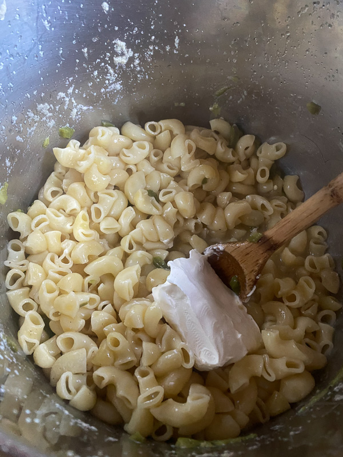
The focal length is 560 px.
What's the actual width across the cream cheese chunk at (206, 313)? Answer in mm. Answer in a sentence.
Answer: The width of the cream cheese chunk at (206, 313) is 45 millimeters.
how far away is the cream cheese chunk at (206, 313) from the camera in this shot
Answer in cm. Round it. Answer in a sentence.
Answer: Looking through the camera, the cream cheese chunk at (206, 313) is about 37 centimeters away.
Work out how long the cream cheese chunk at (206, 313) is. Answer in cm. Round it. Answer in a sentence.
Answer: Taking its longest dimension, the cream cheese chunk at (206, 313) measures about 8 centimeters.
